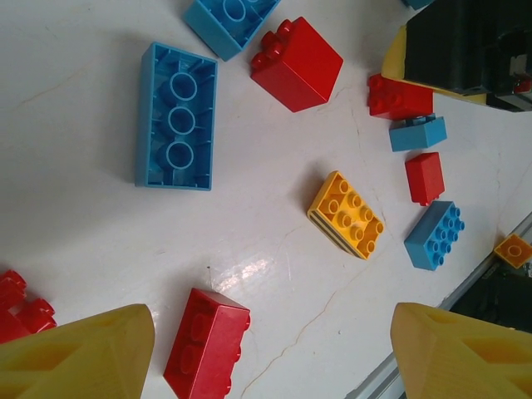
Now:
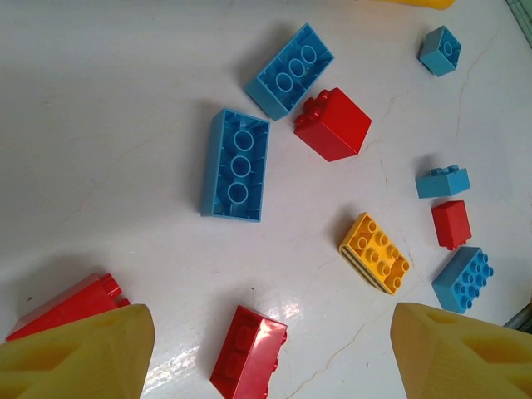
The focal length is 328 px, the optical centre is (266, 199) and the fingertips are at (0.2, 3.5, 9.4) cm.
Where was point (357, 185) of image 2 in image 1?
[326, 139]
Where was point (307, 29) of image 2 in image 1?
out of view
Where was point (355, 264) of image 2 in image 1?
[325, 229]
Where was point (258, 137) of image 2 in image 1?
[204, 82]
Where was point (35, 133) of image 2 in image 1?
out of view
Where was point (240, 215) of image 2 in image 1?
[185, 183]
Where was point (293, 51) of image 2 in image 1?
out of view
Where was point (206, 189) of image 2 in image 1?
[138, 151]
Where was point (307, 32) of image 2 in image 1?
out of view
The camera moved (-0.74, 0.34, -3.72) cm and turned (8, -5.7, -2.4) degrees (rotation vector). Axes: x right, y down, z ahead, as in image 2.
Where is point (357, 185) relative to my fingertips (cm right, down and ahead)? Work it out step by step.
In image 1: (326, 139)
Lens distortion: small
Without the rotation = (326, 139) rotated by (-8, 5.7, 2.4) degrees = (361, 188)
Disparity in x = 361 − 357 = 4 px, too small to triangulate
Estimated depth ≈ 27.0 cm
Right of the camera = (x − centre x) × depth / focal length = (357 − 266) × 27.0 / 328 = 7.5 cm
Down from the camera = (y − centre y) × depth / focal length = (185 − 199) × 27.0 / 328 = -1.2 cm
Offset = (right, down, depth) − fingertips = (7.5, -1.2, 27.0) − (0.2, 3.5, 9.4) = (7.3, -4.7, 17.6) cm
Between the fingers? no
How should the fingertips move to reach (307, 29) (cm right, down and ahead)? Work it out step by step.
In image 1: out of view, so can't triangulate
Estimated depth ≈ 22.7 cm
Right of the camera = (x − centre x) × depth / focal length = (307 − 266) × 22.7 / 328 = 2.8 cm
Down from the camera = (y − centre y) × depth / focal length = (29 − 199) × 22.7 / 328 = -11.8 cm
Offset = (right, down, depth) − fingertips = (2.8, -11.8, 22.7) − (0.2, 3.5, 9.4) = (2.6, -15.3, 13.3) cm
Between the fingers? no
